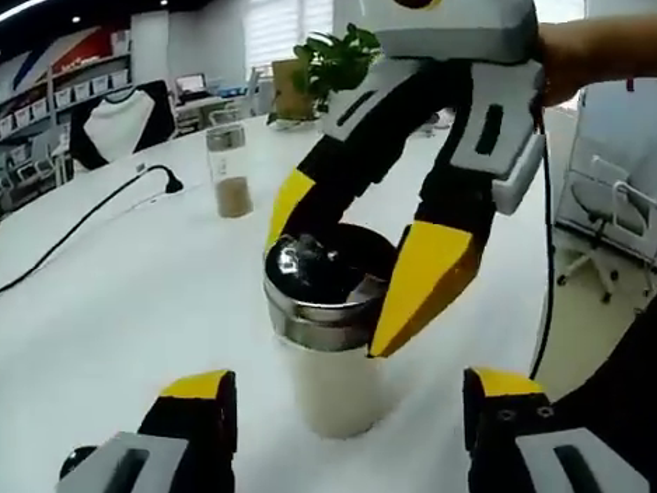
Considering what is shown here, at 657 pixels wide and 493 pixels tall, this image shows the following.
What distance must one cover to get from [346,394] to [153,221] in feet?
1.368

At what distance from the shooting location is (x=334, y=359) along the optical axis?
11.3cm

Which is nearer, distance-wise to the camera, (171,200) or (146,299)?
(146,299)

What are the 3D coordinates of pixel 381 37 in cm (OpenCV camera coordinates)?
(2.5, -10.8, 12.2)

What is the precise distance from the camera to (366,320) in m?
0.101

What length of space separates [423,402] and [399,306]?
13.0cm

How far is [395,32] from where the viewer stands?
0.113 meters

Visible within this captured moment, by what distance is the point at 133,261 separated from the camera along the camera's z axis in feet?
1.060

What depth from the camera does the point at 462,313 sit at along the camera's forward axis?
0.241 metres

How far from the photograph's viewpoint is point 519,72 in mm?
87

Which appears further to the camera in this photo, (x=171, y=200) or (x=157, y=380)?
(x=171, y=200)

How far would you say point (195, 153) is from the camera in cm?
75.6

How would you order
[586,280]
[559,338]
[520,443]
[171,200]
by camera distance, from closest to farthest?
[520,443]
[171,200]
[559,338]
[586,280]

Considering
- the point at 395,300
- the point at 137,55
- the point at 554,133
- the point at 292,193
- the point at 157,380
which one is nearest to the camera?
the point at 395,300

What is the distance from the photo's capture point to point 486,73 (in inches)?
3.79

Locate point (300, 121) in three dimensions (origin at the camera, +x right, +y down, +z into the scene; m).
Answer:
(-0.111, -0.466, 1.029)

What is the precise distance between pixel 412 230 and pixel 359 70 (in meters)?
0.916

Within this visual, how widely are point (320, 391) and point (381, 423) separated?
0.225 feet

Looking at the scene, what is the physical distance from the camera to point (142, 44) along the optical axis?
3.152 m

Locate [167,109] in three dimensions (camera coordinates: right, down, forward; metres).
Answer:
(-0.653, -0.535, 0.956)

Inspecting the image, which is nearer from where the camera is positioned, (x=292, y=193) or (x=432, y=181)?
(x=432, y=181)

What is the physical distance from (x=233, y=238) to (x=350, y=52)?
2.532 ft

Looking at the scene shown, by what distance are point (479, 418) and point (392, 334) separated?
0.043 meters
